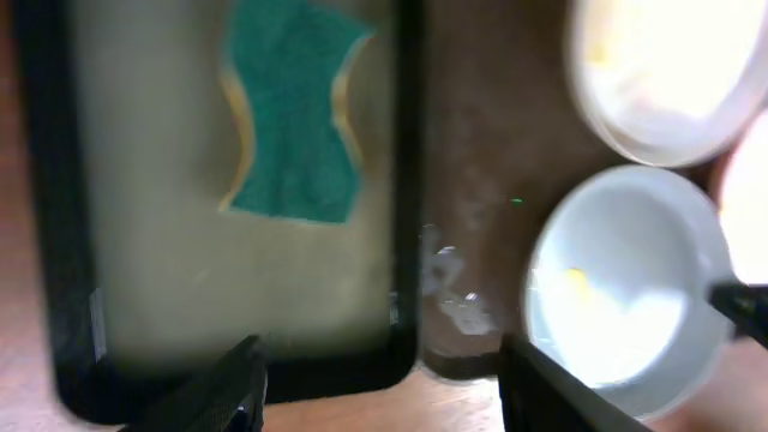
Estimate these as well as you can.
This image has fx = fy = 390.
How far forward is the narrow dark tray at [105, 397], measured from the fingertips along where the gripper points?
2.9 inches
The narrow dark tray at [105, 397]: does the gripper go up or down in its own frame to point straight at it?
down
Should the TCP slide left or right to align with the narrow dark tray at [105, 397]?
left
